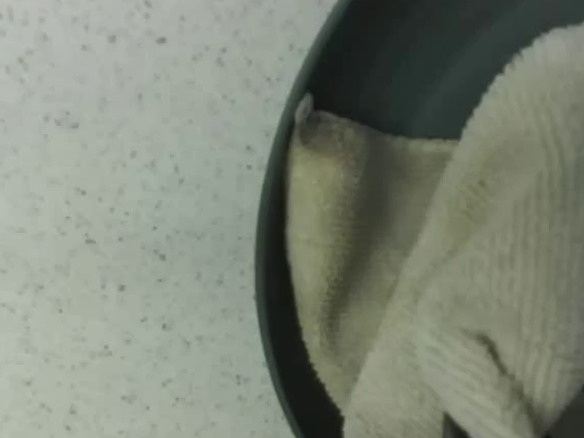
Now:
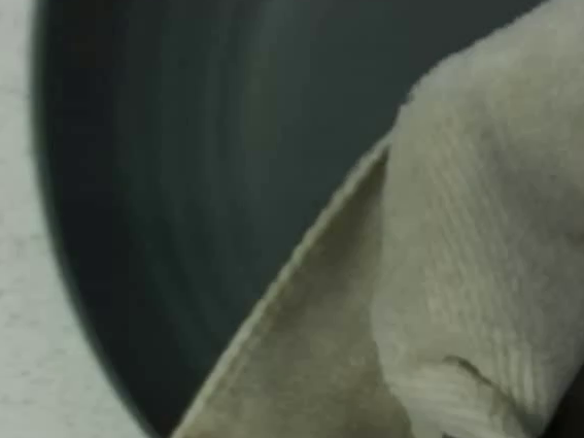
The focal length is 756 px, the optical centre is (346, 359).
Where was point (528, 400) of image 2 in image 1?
moved
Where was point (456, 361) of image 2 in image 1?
moved
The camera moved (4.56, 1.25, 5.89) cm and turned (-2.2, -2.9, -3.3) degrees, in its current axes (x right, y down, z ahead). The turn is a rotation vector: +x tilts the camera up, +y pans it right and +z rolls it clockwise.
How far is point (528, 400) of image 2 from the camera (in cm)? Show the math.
In image 1: it moved, so can't triangulate
Estimated depth ~ 14.8 cm
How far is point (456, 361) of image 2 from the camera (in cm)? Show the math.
In image 1: it moved, so can't triangulate
Estimated depth ~ 15.2 cm
